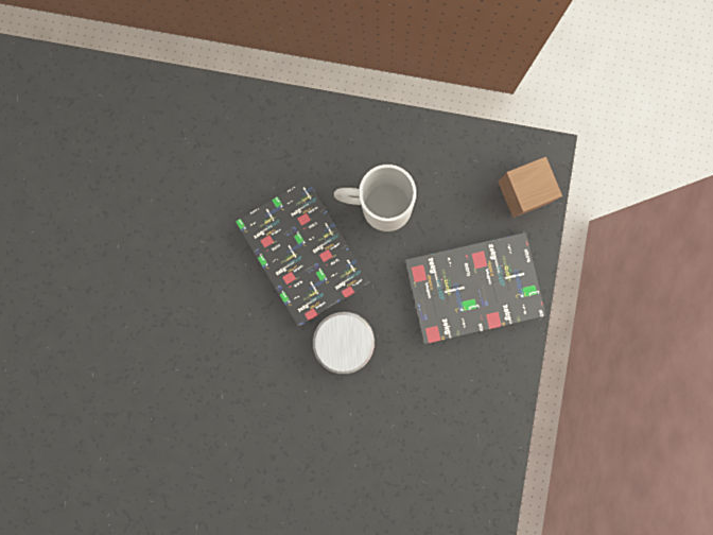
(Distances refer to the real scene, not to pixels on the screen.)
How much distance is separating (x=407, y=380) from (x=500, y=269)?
8.19 inches

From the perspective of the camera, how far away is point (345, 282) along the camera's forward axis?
2.465 feet

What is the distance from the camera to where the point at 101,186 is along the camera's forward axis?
805 millimetres

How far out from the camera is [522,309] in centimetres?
74.1

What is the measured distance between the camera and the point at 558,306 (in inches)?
54.98

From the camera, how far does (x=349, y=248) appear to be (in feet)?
2.473

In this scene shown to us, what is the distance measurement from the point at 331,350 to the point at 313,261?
5.00 inches

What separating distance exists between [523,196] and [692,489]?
524mm

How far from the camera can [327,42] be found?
1.355 meters

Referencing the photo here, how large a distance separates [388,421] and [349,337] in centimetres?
14.0

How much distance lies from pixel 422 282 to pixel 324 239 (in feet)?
0.501

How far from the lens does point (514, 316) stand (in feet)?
2.430

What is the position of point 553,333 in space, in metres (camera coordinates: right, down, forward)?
(0.530, 0.178, 1.393)

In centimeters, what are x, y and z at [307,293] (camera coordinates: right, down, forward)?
(-6.8, 3.6, 75.4)

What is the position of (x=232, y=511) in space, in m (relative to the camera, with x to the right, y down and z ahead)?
(-0.173, 0.345, 0.769)

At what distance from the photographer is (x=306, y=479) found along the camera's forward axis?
30.13 inches

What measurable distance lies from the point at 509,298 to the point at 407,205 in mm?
199

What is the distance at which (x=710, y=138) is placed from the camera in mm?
1398
